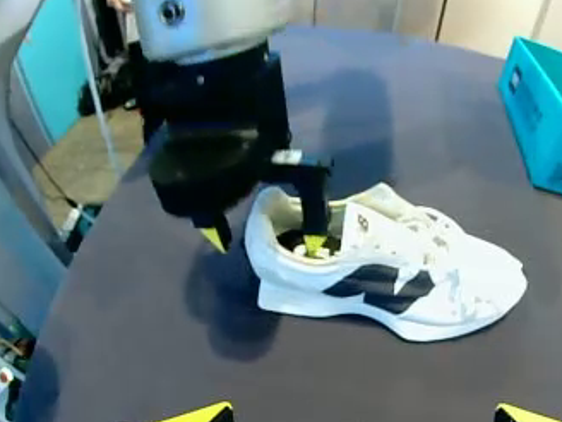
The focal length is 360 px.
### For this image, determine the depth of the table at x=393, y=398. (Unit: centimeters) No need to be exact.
29 centimeters, roughly.

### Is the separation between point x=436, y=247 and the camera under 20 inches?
yes

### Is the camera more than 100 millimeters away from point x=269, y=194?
yes

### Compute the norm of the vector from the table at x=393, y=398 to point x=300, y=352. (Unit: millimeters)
Just about 101 millimeters.

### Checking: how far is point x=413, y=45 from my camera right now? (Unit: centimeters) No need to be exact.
Maybe 85 centimeters.

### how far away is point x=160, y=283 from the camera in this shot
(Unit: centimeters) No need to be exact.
40 centimeters, roughly.

